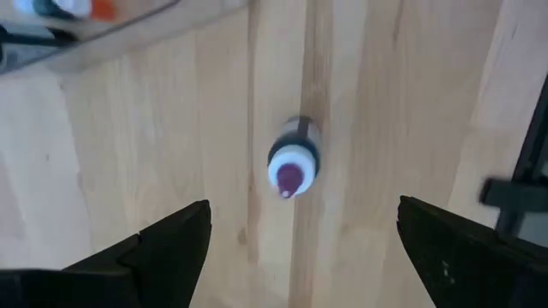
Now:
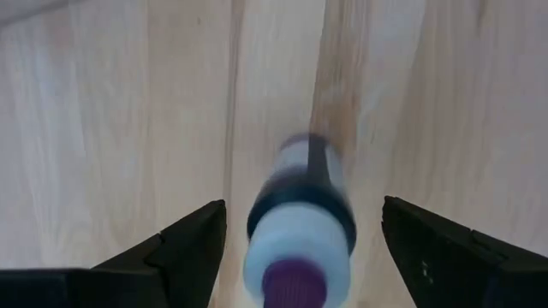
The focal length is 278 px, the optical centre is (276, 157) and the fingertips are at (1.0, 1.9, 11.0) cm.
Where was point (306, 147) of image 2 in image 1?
[297, 122]
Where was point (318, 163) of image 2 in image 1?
[304, 131]
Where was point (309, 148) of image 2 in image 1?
[299, 122]
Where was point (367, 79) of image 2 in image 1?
[334, 81]
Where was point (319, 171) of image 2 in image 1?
[304, 134]
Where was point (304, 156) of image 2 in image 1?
[296, 126]
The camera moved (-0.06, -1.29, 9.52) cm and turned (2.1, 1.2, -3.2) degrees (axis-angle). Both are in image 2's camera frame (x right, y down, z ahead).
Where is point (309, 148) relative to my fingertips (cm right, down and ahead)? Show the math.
Match in image 1: (299, 122)
Lens distortion: small, but the parallax is too slight for a reliable depth
Depth: about 14.4 cm
Right of the camera = (x - centre x) * depth / focal length = (309 - 276) * 14.4 / 278 = 1.7 cm
Down from the camera = (y - centre y) * depth / focal length = (148 - 157) * 14.4 / 278 = -0.5 cm
Offset = (right, down, depth) - fingertips = (1.7, -0.5, 14.4) - (1.0, 1.9, 11.0) = (0.7, -2.4, 3.4) cm
Would the fingertips close on that exact spot? no
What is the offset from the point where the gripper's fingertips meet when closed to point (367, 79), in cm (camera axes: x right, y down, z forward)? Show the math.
Match in image 1: (334, 81)
Lens distortion: small
Corrected for the turn = (334, 81) rotated by (-2.1, -1.2, 3.2) degrees = (331, 95)
Disparity in x = 331 - 367 = -36 px
Pixels from centre = 331 - 276 = 55 px
Depth = (focal length * move right - pixels from centre * move ahead) / disparity = (278 * (-0.06) - 55 * 9.52) / (-36) = (-16.68 - 523.6) / (-36) = -540.28 / (-36) = 15.0 cm
Right of the camera = (x - centre x) * depth / focal length = (367 - 276) * 15.0 / 278 = 4.9 cm
Down from the camera = (y - centre y) * depth / focal length = (79 - 157) * 15.0 / 278 = -4.2 cm
Offset = (right, down, depth) - fingertips = (4.9, -4.2, 15.0) - (1.0, 1.9, 11.0) = (3.9, -6.1, 4.0) cm
Would the fingertips close on that exact spot? no
